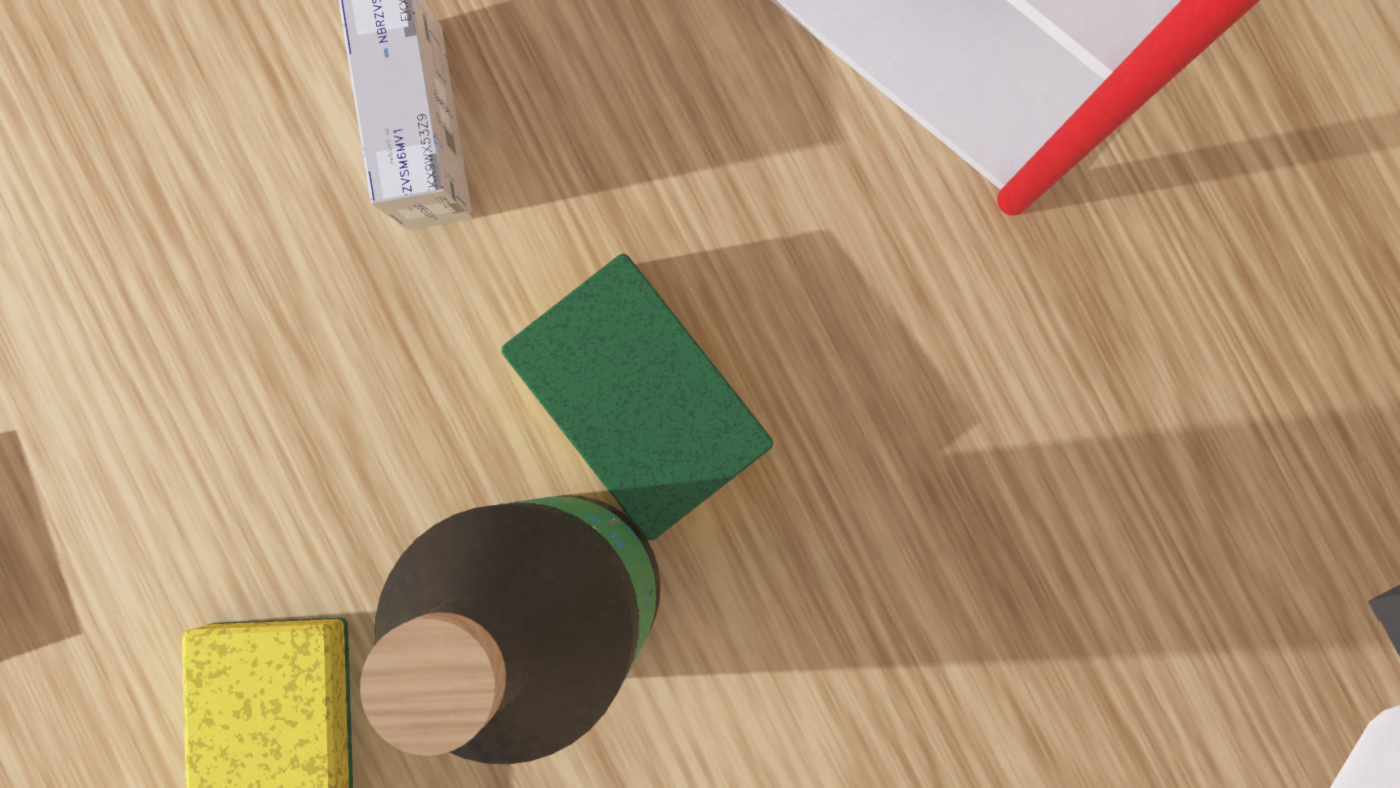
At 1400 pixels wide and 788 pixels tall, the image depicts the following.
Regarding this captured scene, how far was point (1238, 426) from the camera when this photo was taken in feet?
2.135

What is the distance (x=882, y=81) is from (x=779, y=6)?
0.054 meters

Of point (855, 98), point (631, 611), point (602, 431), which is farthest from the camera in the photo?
point (855, 98)

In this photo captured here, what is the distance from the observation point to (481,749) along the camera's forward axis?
450mm

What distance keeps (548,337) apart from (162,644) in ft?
0.681

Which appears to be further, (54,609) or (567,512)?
(54,609)

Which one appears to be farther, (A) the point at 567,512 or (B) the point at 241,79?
(B) the point at 241,79

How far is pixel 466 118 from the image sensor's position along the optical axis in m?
0.664

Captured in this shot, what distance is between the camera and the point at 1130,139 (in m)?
0.657

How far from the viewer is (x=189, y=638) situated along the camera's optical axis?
0.623m

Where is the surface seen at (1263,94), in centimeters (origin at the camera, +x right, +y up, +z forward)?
(23.3, 12.4, 65.7)

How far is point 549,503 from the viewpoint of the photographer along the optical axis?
0.522 m

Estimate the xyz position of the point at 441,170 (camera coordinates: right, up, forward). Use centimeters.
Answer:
(-9.7, 8.4, 59.7)

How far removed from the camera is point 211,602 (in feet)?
2.153

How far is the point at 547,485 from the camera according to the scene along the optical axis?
0.656 m

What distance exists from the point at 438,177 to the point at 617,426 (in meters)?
0.117

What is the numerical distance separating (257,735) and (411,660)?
0.978ft

